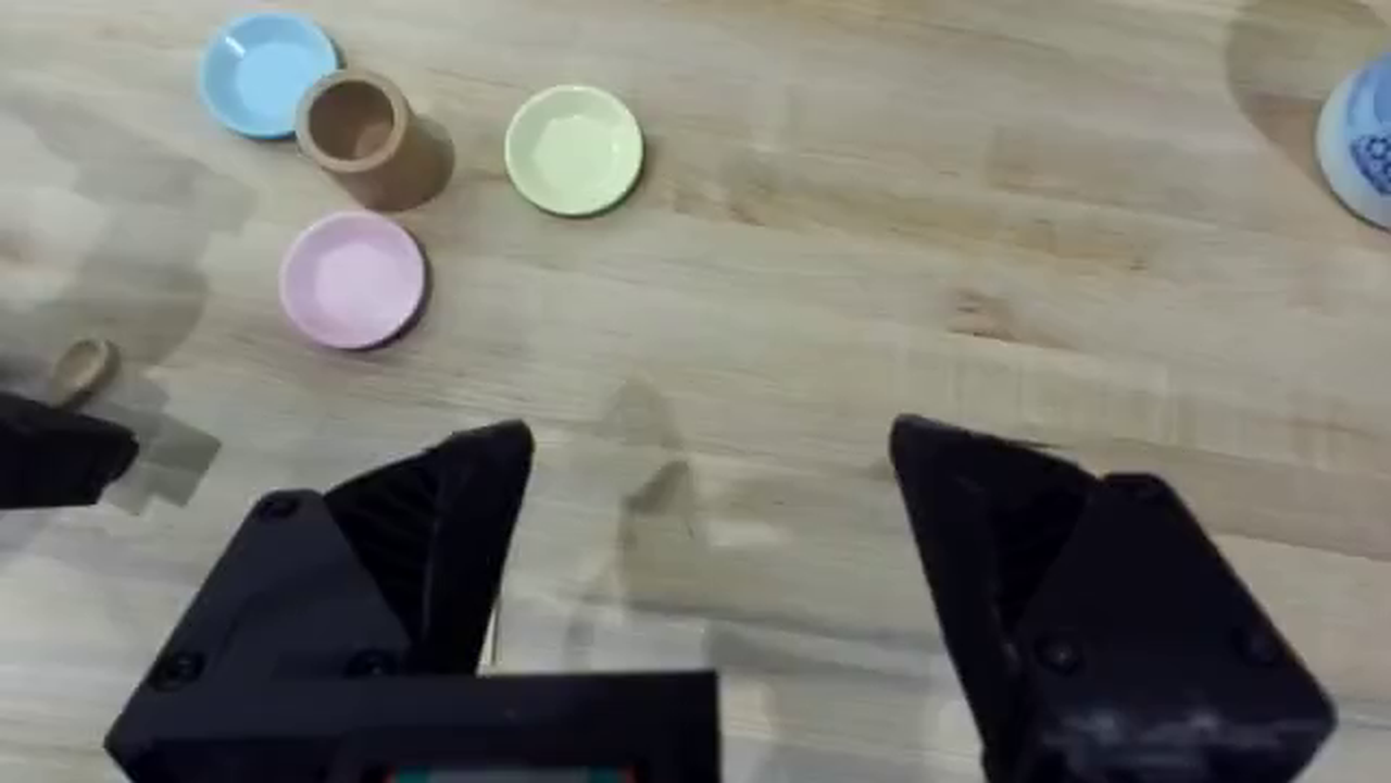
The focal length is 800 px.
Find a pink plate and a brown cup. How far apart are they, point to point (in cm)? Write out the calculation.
Pink plate: at (355, 262), depth ≈ 45.2 cm
Brown cup: at (340, 142), depth ≈ 43.8 cm
Offset across the image ≈ 6.4 cm
Depth offset = 45.2 − 43.8 = 1.4 cm
Straight-line distance = √(offset across the image² + depth offset²) = √(6.4² + 1.4²) = 6.6 cm
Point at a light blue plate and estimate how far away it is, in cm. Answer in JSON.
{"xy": [272, 55], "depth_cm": 47.1}
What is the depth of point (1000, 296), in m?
0.465
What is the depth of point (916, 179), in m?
0.475
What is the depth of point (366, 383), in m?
0.447
